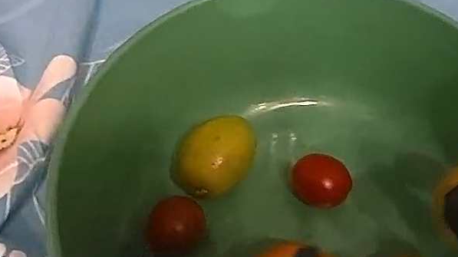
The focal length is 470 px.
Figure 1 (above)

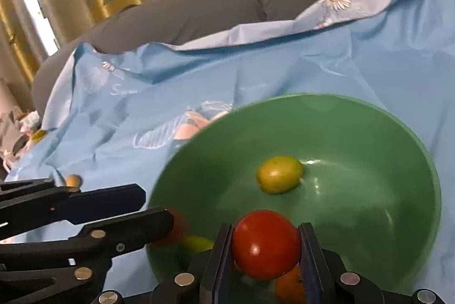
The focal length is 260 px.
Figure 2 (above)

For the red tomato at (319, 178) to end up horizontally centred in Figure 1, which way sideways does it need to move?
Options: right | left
left
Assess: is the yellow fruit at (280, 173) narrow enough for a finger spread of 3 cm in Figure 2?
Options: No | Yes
No
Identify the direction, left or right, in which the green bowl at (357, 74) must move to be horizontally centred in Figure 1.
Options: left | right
left
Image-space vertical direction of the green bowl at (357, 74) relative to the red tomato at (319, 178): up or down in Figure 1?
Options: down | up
up
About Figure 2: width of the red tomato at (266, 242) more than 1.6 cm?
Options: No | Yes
Yes
